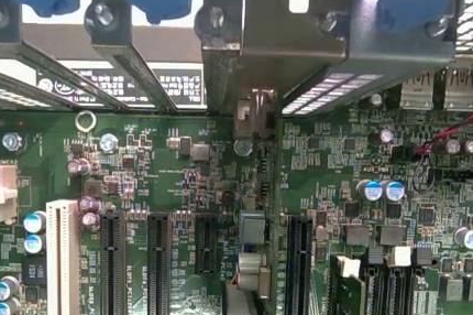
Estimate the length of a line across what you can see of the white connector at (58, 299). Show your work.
Physical size ≈ 1.3 cm
Endpoints: (47, 299), (79, 299)
Apparent size = 79 − 47 = 32 px
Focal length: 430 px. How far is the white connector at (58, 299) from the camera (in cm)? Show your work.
Depth = focal length × physical size / apparent size = 430 × 1.3 / 32 = 17.5 cm
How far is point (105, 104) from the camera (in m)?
0.175
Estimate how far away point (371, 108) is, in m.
0.184
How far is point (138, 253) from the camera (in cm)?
19.2
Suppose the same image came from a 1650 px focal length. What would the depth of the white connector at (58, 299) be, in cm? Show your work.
Depth = focal length × physical size / apparent size = 1650 × 1.3 / 32 = 67.0 cm
